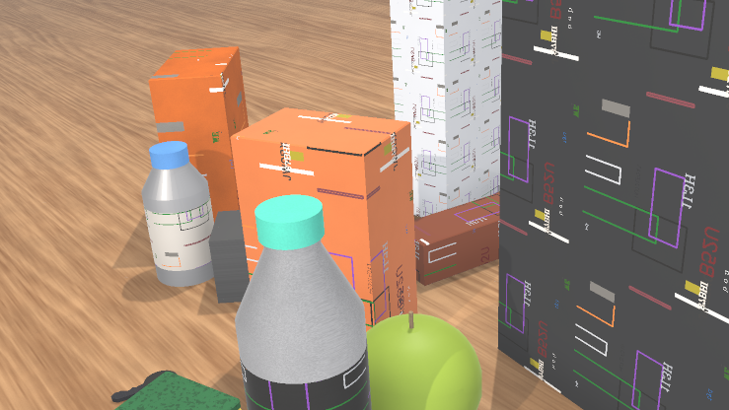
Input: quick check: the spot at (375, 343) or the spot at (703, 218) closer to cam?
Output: The spot at (703, 218)
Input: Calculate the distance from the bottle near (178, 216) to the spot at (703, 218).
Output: 40.0 cm
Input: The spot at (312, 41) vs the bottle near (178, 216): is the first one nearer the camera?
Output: Nope
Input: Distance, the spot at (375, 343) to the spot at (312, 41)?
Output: 107.8 cm
